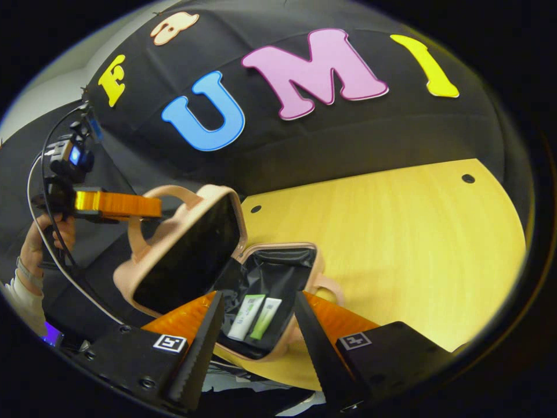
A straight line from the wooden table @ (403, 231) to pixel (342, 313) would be 41.2 centimeters long.
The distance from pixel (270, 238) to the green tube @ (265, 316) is 34.3 centimeters.
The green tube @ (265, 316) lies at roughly 33.8 centimeters from the camera.
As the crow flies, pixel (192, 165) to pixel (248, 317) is 72.9 centimeters.
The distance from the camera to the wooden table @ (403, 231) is 40.3 centimeters.
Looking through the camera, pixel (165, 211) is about 82.3 centimeters away.
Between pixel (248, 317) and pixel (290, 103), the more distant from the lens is pixel (290, 103).
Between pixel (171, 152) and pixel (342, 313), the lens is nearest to pixel (342, 313).
